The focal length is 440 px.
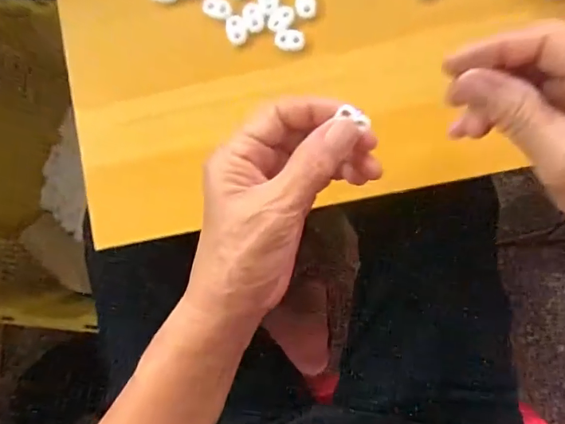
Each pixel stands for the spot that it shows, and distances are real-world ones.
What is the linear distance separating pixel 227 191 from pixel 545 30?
0.17m

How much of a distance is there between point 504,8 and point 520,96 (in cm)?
17.9

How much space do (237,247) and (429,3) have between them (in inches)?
10.06

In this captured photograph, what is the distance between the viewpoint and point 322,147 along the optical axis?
0.23m

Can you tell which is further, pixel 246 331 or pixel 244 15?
pixel 244 15

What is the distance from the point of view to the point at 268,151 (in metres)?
0.24

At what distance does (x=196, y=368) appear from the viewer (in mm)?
247

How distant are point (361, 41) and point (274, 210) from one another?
196mm

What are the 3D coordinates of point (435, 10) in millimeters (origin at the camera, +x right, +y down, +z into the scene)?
(121, -158, 344)

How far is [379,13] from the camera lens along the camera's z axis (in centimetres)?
34.8

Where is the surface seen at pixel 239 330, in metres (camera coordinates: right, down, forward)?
(-0.024, 0.068, 0.255)

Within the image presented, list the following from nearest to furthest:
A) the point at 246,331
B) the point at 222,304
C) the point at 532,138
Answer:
the point at 532,138 → the point at 222,304 → the point at 246,331

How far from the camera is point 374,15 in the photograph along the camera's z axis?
348 millimetres

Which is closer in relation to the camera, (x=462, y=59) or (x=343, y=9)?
(x=462, y=59)

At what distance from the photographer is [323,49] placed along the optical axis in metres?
0.35

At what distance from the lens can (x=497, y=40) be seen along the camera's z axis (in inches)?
7.83

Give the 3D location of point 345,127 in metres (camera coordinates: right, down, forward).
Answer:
(0.033, -0.043, 0.228)

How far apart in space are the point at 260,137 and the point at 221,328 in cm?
10.6

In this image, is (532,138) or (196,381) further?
(196,381)

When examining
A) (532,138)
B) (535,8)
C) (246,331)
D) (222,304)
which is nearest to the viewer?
(532,138)

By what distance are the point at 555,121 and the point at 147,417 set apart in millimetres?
261

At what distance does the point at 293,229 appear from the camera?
232 millimetres

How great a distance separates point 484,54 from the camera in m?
0.20
